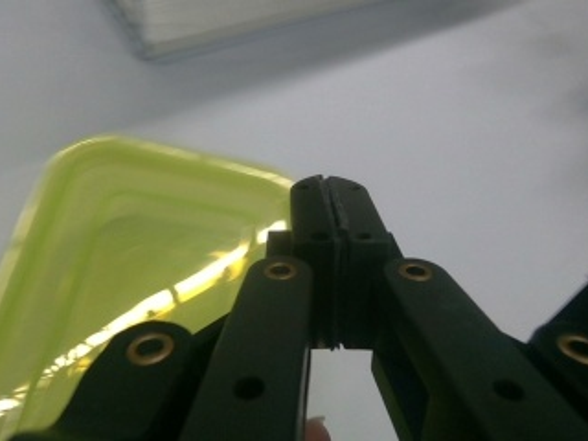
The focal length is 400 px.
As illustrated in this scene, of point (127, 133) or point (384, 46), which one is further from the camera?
point (384, 46)

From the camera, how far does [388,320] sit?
0.249 ft

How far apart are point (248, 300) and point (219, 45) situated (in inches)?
10.25

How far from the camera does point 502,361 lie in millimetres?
55

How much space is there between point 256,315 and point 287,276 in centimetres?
1.3

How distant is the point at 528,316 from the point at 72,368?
0.251m

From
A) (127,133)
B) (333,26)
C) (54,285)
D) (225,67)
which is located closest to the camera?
(54,285)

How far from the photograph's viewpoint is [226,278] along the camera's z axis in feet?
0.685

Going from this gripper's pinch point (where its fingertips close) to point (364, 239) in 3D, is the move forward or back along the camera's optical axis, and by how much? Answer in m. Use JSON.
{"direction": "back", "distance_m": 0.022}

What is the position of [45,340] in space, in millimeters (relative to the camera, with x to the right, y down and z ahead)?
(-110, 53, 176)

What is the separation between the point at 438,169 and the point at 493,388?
9.86 inches

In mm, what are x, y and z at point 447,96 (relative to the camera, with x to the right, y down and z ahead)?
(125, -101, 322)

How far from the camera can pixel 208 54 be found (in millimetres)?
277

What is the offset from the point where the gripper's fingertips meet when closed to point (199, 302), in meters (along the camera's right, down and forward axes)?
(-0.053, 0.045, 0.092)

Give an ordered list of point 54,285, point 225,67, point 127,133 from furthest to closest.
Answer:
point 225,67 > point 127,133 > point 54,285

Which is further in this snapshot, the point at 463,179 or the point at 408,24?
the point at 408,24

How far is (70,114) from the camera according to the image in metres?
0.229

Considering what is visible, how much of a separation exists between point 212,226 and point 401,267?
15.6 centimetres

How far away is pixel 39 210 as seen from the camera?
198mm

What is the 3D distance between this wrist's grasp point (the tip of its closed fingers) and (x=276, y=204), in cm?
12.9

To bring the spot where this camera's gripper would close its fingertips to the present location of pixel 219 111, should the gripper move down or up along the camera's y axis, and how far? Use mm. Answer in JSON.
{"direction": "up", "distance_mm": 66}

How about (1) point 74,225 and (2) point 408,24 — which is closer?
(1) point 74,225

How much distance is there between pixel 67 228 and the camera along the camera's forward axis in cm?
20.0

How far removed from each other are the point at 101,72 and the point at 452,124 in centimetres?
25.1

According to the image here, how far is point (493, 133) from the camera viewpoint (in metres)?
0.315

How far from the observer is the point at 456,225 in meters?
0.263

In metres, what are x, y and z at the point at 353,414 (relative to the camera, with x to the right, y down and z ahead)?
(0.029, 0.094, 0.193)
